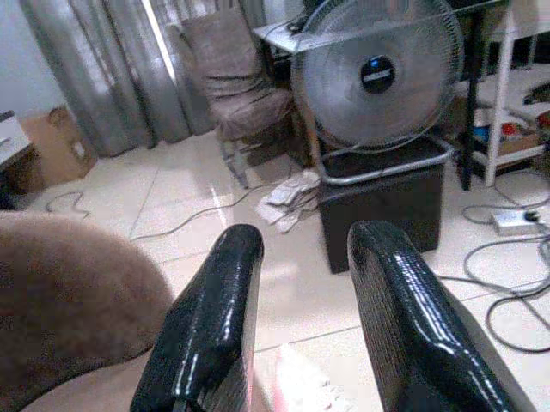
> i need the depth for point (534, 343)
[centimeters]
86.9
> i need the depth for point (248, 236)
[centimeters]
8.7
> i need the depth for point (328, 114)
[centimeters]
104.2
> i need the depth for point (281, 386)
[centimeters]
56.6
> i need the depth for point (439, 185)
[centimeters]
105.2
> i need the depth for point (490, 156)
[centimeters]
134.8
